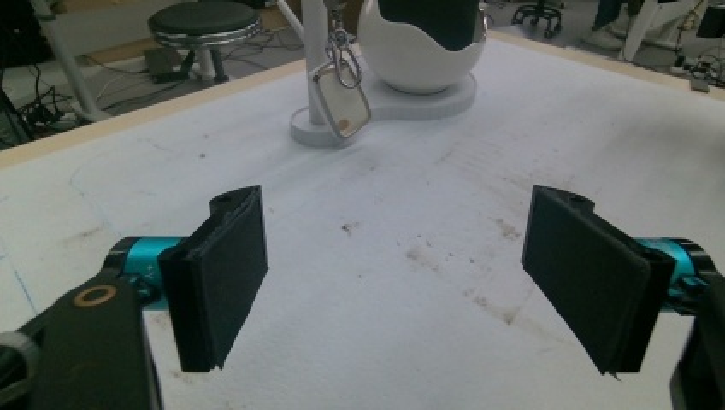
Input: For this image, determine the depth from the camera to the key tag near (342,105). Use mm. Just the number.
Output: 324
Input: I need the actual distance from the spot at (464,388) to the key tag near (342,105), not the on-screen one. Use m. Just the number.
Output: 0.237
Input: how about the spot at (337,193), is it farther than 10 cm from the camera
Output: Yes.
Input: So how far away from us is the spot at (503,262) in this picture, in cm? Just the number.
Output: 24.4
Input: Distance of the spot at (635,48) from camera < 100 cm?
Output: No.
